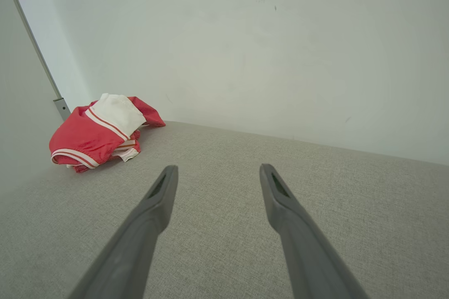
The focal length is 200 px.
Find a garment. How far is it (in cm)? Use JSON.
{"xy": [101, 128], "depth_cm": 37.9}
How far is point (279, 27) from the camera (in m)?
0.464
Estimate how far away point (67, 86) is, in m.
0.963
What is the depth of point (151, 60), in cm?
70.6
